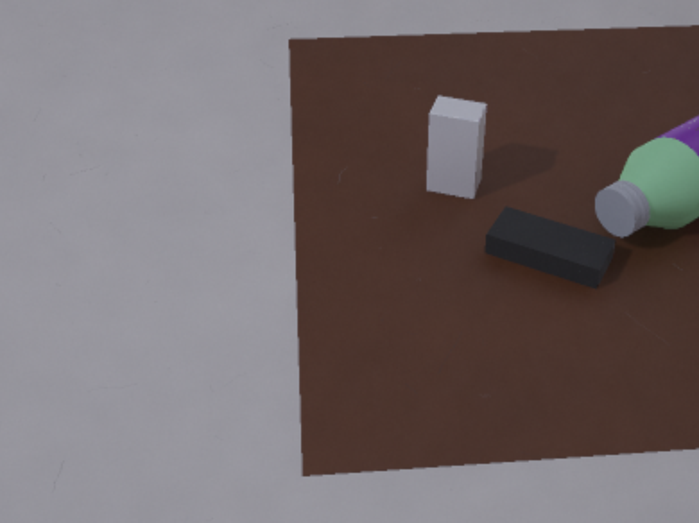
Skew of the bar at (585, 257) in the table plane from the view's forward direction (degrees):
61
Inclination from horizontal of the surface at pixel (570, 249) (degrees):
1
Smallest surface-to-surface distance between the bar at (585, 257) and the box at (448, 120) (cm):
3
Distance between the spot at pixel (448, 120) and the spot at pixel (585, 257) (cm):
11
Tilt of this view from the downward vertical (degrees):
49
